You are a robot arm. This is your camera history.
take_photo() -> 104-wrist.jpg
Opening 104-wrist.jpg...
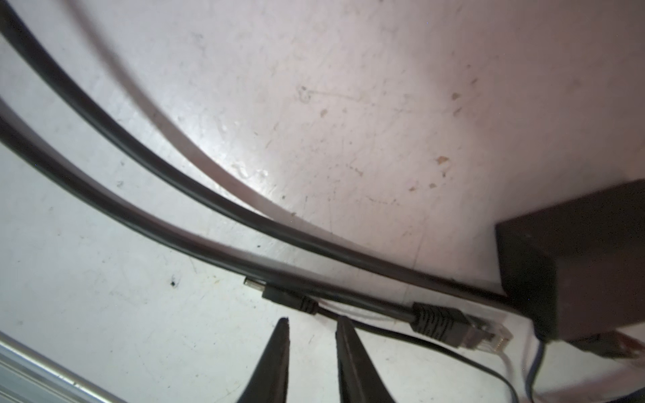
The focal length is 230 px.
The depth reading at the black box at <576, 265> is 6.9 centimeters.
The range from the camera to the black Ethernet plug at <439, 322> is 9.8 centimeters.
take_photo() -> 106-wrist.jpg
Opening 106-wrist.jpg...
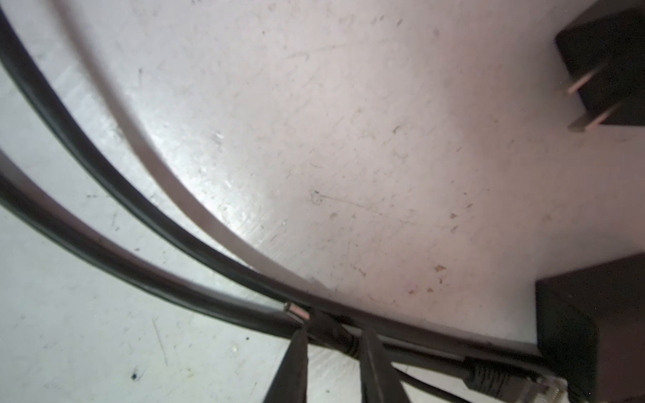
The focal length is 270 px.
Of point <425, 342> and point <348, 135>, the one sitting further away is point <425, 342>.
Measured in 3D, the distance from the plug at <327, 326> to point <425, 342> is 4.2 centimeters.
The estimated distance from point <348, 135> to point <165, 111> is 6.0 centimeters.
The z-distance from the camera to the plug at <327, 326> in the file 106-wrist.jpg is 10.7 centimeters.
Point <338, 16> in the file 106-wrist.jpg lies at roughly 8.3 centimeters from the camera.
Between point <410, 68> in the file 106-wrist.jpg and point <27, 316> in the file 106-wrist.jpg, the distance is 16.3 centimeters.
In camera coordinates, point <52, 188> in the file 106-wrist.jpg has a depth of 9.5 centimeters.
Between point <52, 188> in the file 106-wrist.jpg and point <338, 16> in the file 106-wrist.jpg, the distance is 10.9 centimeters.
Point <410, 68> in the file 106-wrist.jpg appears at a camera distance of 8.7 centimeters.
